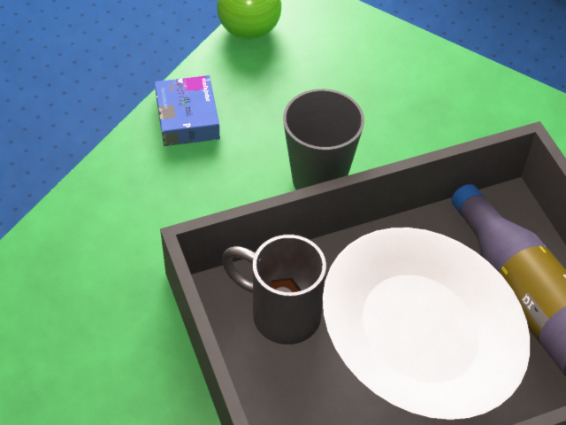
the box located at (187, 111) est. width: 2.4 inches
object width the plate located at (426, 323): 7.5 inches
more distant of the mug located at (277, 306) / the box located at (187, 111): the box
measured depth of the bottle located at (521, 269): 38.1 inches
